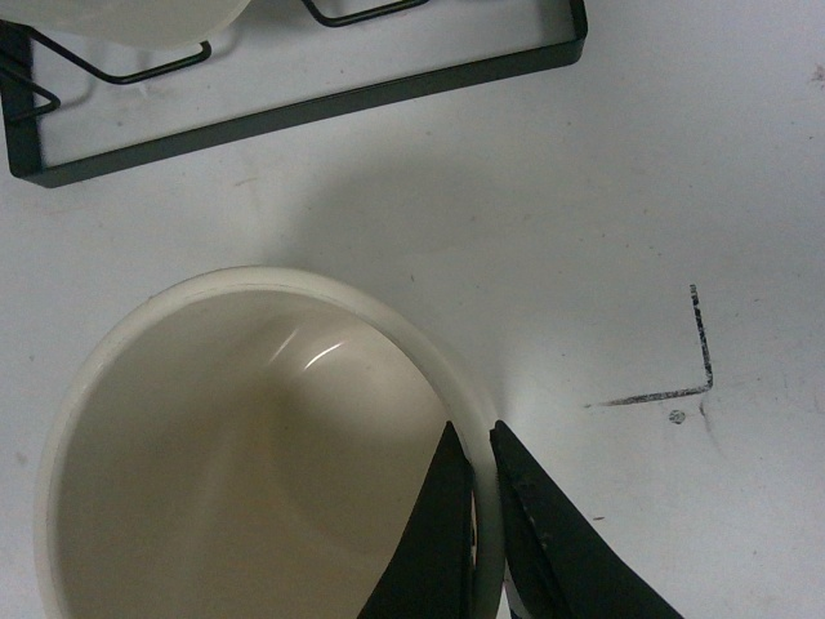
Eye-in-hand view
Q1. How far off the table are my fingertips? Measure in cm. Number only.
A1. 8.0

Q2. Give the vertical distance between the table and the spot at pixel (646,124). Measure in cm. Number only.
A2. 0.0

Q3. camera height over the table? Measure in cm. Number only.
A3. 18.1

